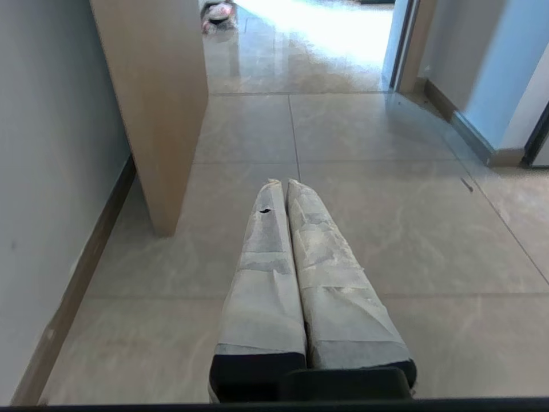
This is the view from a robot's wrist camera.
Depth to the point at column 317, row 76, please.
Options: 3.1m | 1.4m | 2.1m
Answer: 2.1m
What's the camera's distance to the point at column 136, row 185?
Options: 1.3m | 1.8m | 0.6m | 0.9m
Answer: 1.3m
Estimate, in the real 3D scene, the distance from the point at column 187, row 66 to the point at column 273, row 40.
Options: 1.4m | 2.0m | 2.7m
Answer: 1.4m
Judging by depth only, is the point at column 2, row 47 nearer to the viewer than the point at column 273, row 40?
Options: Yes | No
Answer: Yes
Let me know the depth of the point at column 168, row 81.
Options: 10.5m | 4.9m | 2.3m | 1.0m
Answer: 1.0m
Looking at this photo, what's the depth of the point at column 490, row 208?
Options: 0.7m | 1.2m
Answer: 1.2m
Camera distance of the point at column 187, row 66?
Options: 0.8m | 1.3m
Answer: 1.3m
